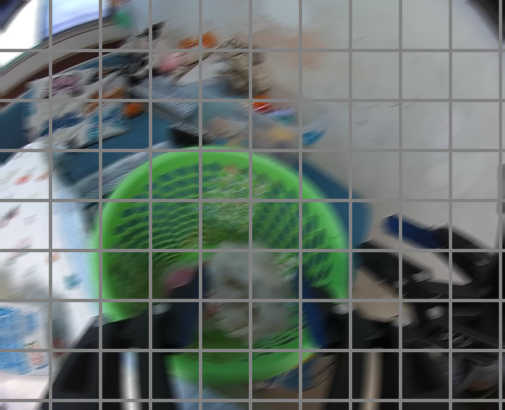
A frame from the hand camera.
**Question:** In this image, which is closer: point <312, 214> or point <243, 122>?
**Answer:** point <312, 214>

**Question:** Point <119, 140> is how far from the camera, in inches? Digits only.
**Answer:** 29.0

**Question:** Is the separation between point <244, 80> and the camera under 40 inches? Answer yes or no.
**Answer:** yes

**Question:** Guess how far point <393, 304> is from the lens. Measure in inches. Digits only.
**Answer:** 33.6

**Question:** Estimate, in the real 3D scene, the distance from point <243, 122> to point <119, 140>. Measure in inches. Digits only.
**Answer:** 22.9

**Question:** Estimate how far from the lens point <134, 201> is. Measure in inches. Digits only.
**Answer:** 8.5

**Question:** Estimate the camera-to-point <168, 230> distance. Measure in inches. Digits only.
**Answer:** 12.3

